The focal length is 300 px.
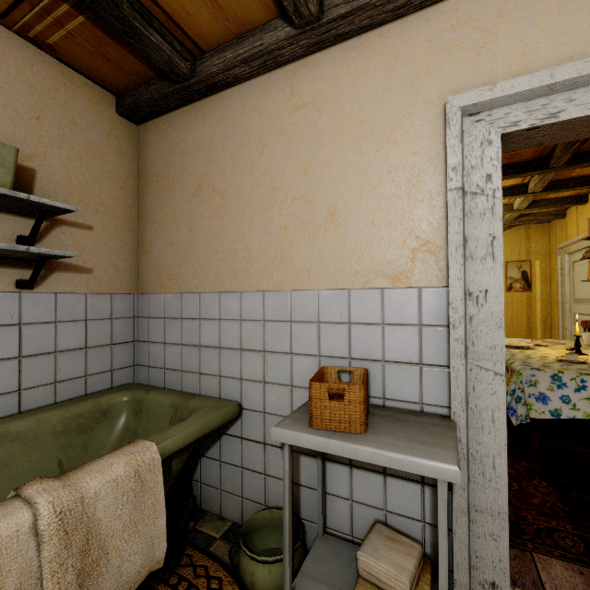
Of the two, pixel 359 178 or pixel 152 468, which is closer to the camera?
pixel 152 468

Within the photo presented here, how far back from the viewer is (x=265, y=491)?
1.78m

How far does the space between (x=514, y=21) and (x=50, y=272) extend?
2699mm

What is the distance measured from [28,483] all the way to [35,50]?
232cm

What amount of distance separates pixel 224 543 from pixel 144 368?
1.28 m

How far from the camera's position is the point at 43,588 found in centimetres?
84

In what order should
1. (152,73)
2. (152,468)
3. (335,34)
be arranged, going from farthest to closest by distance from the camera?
(152,73)
(335,34)
(152,468)

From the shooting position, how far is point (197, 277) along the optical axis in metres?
2.04

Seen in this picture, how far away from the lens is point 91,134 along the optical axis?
2031 mm

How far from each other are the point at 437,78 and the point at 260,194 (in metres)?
1.06

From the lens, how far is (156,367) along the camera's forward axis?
7.26ft

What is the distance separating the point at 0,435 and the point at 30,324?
1.93ft

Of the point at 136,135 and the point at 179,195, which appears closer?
the point at 179,195

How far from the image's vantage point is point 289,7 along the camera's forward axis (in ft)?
4.65

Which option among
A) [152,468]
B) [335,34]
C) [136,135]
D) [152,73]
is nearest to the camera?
[152,468]

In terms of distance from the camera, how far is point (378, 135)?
1507 mm

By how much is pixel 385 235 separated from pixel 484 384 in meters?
0.81

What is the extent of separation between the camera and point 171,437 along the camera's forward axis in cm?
135

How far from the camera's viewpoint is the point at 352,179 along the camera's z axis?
1.56 meters

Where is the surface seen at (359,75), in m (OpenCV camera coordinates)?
(0.34, -1.16, 1.55)

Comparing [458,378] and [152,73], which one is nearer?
[458,378]

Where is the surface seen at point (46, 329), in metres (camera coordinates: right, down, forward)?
(-1.50, 0.21, 1.78)

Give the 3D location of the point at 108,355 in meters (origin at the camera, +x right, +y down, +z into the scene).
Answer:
(-1.34, 0.43, 2.11)
